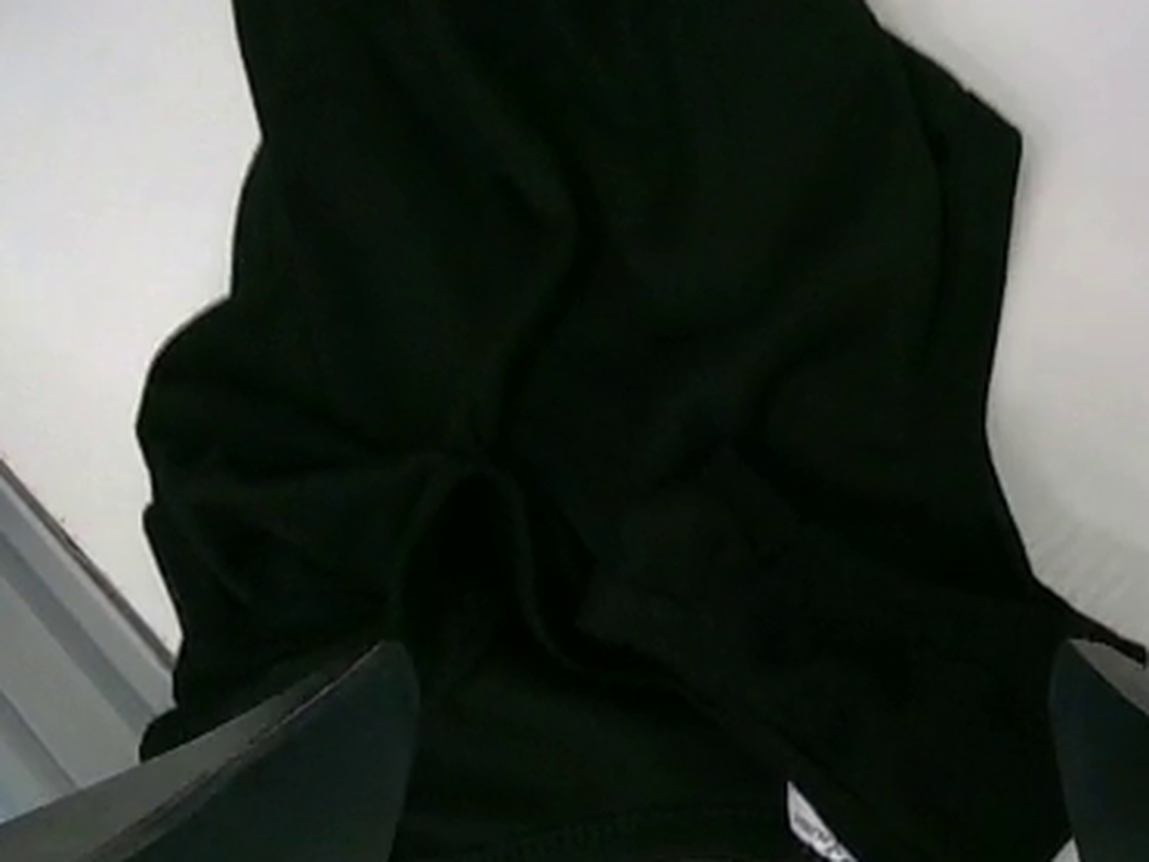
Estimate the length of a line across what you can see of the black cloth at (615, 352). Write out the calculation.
Actual span ≈ 20.0 cm
Opposite edges: (194, 320), (986, 381)
Span in pixels = √((986 - 194)² + (381 - 320)²) = 794 px
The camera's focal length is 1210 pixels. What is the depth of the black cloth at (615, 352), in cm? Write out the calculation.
Distance = focal length · actual span / span in pixels = 1210 · 20.0 / 794 = 30.5 cm
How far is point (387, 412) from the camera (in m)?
0.293
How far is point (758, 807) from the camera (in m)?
0.263
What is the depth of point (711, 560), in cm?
25.5
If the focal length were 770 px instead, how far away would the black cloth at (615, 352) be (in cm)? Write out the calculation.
Distance = focal length · actual span / span in pixels = 770 · 20.0 / 794 = 19.4 cm
